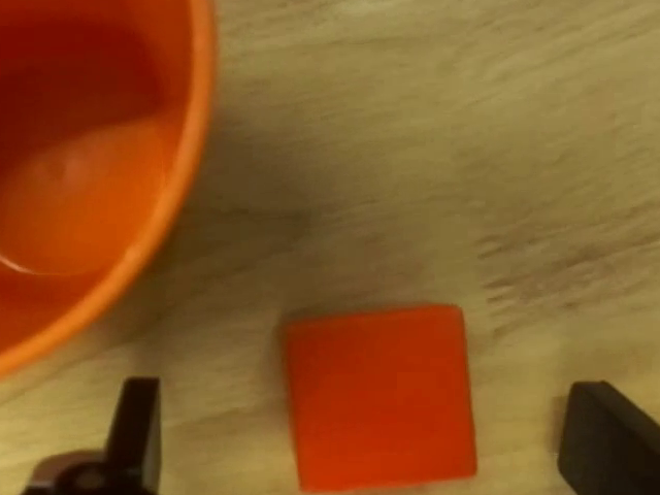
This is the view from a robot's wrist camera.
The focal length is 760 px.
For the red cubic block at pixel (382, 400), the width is 3.4 centimetres.
